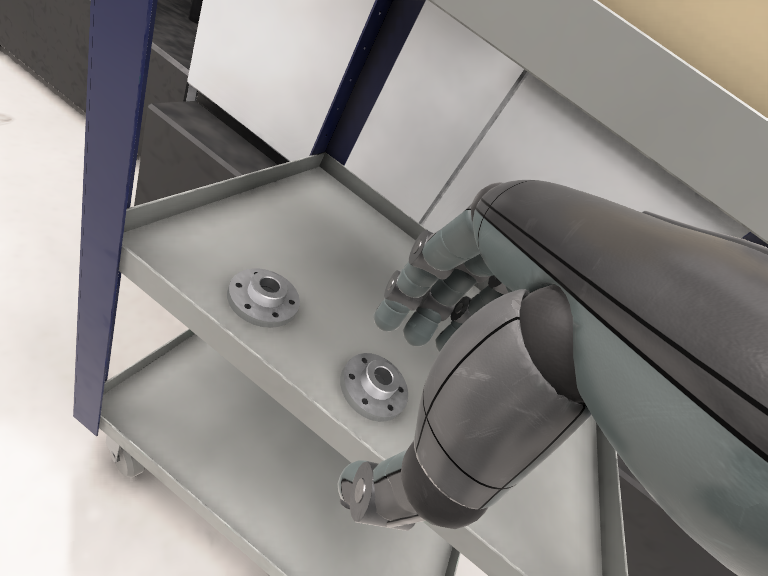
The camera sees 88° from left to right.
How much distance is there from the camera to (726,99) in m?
0.17

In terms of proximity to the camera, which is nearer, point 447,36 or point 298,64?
point 447,36

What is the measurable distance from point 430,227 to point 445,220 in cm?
3.8

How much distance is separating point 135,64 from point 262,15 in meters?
0.67

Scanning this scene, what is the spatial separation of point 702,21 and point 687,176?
70mm

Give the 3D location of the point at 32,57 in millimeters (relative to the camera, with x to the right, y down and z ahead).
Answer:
(-1079, -708, 1229)

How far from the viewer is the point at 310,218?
2.019ft

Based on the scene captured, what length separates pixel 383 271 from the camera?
0.61 meters

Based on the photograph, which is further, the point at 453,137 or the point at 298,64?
the point at 298,64

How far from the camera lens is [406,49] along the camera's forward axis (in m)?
0.73

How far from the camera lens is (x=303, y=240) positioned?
56.9 cm

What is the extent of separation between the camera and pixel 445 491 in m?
0.10

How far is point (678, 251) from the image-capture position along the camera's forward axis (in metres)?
0.07

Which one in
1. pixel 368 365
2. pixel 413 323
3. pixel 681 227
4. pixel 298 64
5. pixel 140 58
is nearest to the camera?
pixel 681 227

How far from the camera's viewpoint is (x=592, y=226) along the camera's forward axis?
0.09 meters

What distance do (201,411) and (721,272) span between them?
2.449 ft

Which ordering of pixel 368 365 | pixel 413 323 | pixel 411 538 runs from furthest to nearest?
1. pixel 411 538
2. pixel 368 365
3. pixel 413 323

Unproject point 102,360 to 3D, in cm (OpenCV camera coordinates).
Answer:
(-34.3, 8.8, 48.8)

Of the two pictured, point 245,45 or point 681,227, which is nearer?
point 681,227

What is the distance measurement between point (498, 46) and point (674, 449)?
0.19 meters

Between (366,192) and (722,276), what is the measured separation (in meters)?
0.69

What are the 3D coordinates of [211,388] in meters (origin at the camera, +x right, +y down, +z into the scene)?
(-0.308, 0.180, 0.715)

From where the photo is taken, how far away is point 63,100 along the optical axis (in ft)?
4.18
